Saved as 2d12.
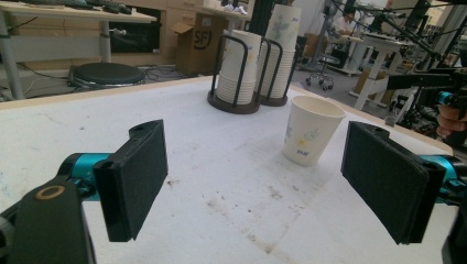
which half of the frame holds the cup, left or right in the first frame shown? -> right
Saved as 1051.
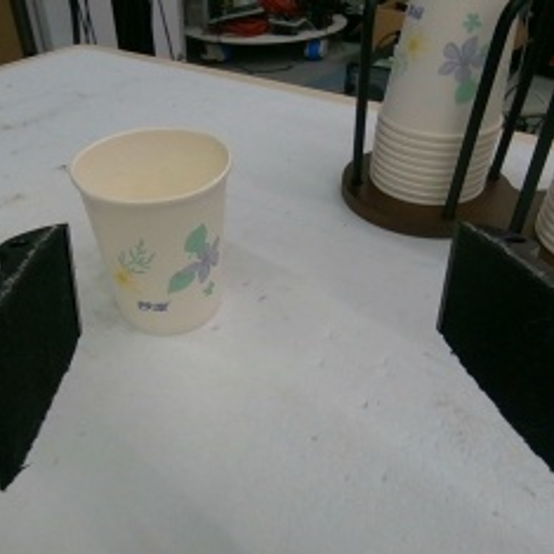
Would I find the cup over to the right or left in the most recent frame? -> left
